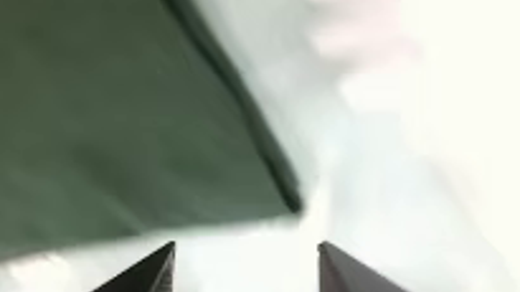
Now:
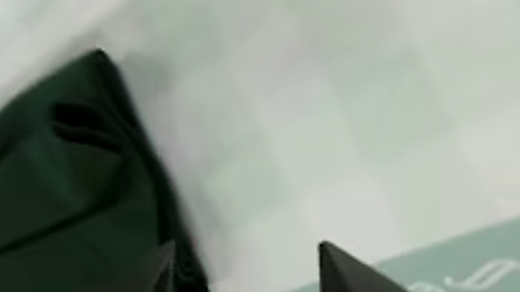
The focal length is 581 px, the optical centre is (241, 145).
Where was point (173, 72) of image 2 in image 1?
out of view
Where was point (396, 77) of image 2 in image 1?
out of view
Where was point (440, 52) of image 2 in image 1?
out of view
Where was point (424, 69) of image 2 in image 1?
out of view
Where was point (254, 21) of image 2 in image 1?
out of view
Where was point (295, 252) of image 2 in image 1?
out of view
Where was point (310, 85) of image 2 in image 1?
out of view
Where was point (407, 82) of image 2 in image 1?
out of view
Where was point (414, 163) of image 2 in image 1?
out of view
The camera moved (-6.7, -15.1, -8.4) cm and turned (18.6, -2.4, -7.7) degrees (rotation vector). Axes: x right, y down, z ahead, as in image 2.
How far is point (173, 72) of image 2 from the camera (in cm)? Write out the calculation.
Match in image 1: out of view, so can't triangulate
Depth by eye ≈ 30.2 cm
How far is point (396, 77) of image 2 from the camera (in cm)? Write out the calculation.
Match in image 1: out of view, so can't triangulate
Depth by eye ≈ 24.1 cm
